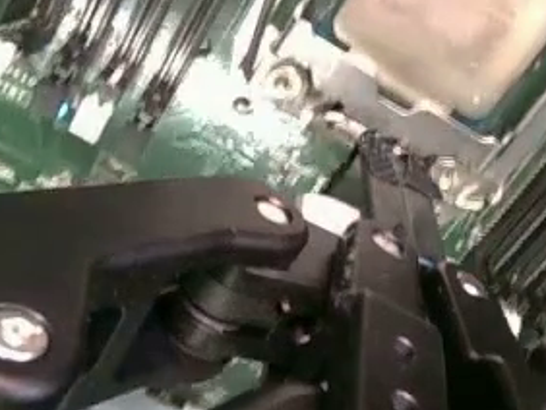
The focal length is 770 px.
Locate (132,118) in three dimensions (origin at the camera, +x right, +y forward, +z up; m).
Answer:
(-0.032, 0.180, 0.020)

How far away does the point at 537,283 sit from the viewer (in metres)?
0.203

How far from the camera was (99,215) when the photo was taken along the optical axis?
0.094 meters

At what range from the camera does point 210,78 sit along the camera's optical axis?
186mm

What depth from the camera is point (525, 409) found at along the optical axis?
91mm

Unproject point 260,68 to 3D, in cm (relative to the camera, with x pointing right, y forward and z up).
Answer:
(-0.3, 18.0, 3.1)

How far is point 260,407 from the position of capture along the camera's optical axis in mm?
82

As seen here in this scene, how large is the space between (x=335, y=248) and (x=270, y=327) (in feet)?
0.073

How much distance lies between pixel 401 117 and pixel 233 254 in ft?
0.289

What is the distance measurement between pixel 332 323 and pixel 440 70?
91 millimetres

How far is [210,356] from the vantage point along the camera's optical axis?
0.360 ft

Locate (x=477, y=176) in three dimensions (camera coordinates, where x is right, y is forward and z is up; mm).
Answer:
(51, 189, 7)

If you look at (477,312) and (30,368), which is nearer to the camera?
(30,368)

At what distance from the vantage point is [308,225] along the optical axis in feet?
0.429

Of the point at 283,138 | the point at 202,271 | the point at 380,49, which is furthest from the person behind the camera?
the point at 283,138

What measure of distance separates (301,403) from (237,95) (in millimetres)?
115

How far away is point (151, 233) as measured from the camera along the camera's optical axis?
9.5 centimetres

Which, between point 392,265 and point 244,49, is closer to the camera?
point 392,265

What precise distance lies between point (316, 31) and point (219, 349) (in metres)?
0.088

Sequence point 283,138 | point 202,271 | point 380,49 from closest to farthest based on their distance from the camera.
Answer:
point 202,271 → point 380,49 → point 283,138

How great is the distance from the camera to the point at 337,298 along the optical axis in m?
0.109

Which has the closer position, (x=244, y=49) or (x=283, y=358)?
(x=283, y=358)
